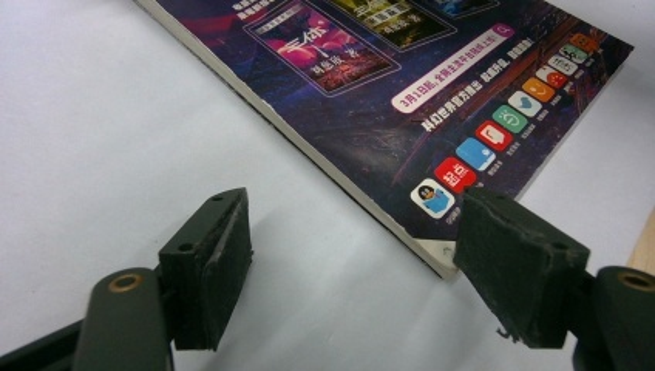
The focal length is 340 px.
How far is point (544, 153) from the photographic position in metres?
0.133

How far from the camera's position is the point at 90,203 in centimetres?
11.1

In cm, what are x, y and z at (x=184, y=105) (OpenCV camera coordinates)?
(-5.9, -3.3, 13.8)

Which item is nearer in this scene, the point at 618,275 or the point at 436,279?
the point at 618,275

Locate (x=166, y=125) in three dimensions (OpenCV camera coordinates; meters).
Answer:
(-0.064, -0.024, 0.132)

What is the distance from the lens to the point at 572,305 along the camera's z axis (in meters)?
0.061

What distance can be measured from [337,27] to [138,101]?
9.8 centimetres

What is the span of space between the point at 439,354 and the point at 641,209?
0.371 feet

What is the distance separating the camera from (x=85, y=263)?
0.100 metres

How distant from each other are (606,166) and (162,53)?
208 mm

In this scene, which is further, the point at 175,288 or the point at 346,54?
the point at 346,54

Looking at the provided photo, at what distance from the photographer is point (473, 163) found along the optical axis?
0.125 m

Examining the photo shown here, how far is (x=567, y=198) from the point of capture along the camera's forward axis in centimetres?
13.6

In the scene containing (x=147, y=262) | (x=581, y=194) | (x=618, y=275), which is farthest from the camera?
(x=581, y=194)

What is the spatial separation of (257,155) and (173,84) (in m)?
0.053

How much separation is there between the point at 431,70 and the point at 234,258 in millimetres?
126

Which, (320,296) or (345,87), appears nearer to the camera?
(320,296)

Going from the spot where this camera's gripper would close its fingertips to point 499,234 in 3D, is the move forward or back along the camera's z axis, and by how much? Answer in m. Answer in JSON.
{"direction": "back", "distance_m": 0.041}

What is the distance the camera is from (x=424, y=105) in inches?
5.55

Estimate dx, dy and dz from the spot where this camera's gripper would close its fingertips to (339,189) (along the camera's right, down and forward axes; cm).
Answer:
(-0.5, -0.6, 1.1)

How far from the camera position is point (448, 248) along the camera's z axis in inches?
4.13

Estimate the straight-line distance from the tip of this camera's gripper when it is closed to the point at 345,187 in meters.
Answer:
0.010

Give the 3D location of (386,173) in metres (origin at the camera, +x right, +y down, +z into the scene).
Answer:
(0.021, -0.004, 0.118)

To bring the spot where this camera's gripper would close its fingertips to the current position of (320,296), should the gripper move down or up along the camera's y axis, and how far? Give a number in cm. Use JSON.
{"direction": "down", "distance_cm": 2.6}

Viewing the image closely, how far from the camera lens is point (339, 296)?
4.08 inches

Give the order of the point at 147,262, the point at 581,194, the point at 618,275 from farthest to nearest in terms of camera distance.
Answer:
the point at 581,194
the point at 147,262
the point at 618,275
